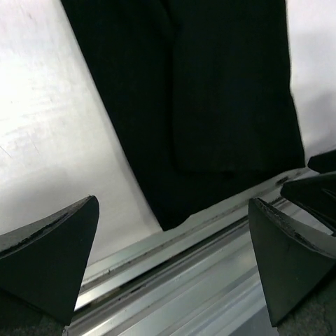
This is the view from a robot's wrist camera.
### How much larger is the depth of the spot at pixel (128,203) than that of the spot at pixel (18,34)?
3.9 centimetres

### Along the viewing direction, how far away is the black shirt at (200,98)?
22.7 centimetres

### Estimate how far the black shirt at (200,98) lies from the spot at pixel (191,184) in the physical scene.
7.2 centimetres

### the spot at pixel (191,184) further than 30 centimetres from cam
Nope

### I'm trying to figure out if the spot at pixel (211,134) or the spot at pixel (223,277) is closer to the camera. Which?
The spot at pixel (211,134)

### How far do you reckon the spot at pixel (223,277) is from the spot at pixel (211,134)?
14.1 centimetres

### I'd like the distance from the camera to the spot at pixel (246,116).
25.2 centimetres

